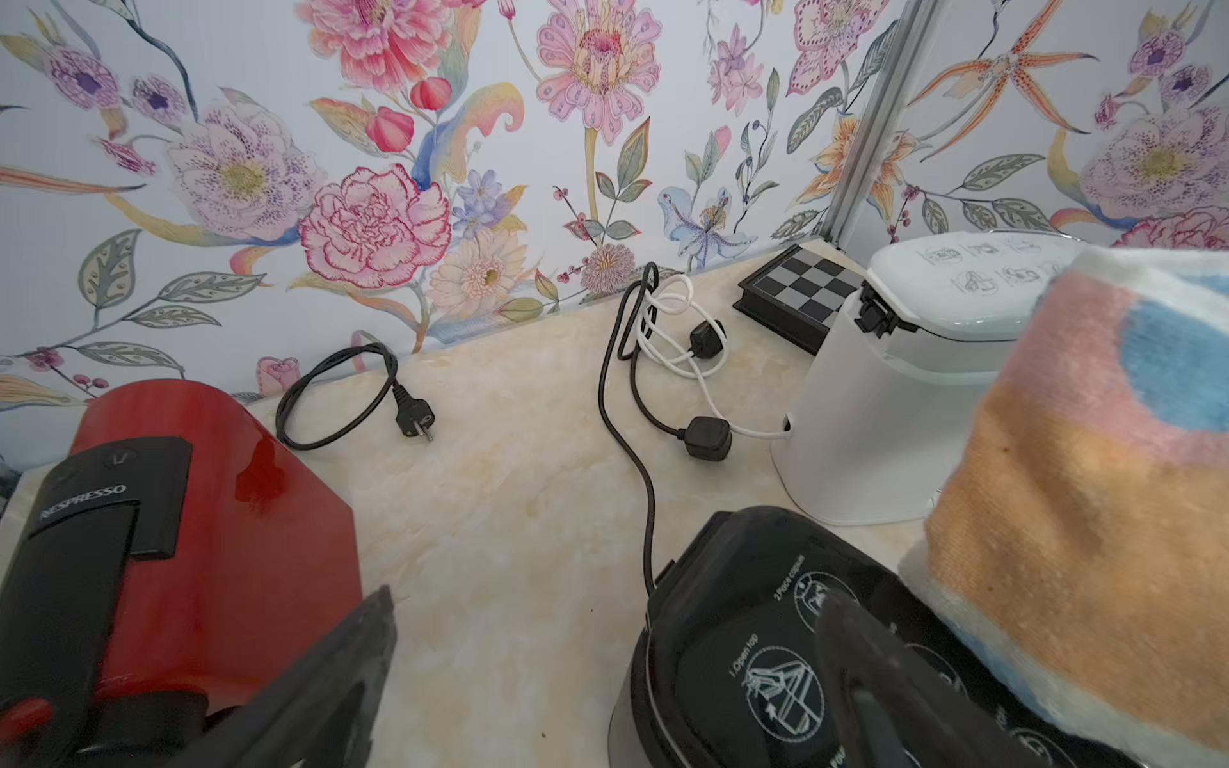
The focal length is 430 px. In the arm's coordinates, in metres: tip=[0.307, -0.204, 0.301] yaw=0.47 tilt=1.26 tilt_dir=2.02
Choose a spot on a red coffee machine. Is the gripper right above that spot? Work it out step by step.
Red coffee machine: pixel (219, 520)
Spot straight below the gripper: (596, 766)
Gap right in the picture ≈ -0.215 m
Gap up in the picture ≈ 0.087 m
Picture right, in the arm's axes = (cos(yaw), sin(yaw)) = (cos(0.47), sin(0.47)) = (0.892, 0.453)
Picture up, in the arm's axes = (-sin(yaw), cos(yaw)) = (-0.453, 0.892)
Move = gap right · picture right + gap up · picture up = -0.215 · (0.892, 0.453) + 0.087 · (-0.453, 0.892) = (-0.231, -0.020) m
New position = tip + move = (0.307, -0.204) + (-0.231, -0.020) = (0.076, -0.224) m
Length of the move = √((-0.231)² + (-0.020)²) = 0.232 m
Lined up (within 0.02 m)? 0.232 ≥ 0.02, so no
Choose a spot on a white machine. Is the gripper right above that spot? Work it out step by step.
White machine: pixel (932, 372)
Spot straight below the gripper: (596, 766)
Gap right in the picture ≈ 0.226 m
Gap up in the picture ≈ 0.175 m
Picture right, in the arm's axes = (cos(yaw), sin(yaw)) = (cos(0.47), sin(0.47)) = (0.892, 0.453)
Picture up, in the arm's axes = (-sin(yaw), cos(yaw)) = (-0.453, 0.892)
Move = gap right · picture right + gap up · picture up = 0.226 · (0.892, 0.453) + 0.175 · (-0.453, 0.892) = (0.122, 0.258) m
New position = tip + move = (0.307, -0.204) + (0.122, 0.258) = (0.429, 0.054) m
Length of the move = √(0.122² + 0.258²) = 0.285 m
Lined up (within 0.02 m)? 0.285 ≥ 0.02, so no
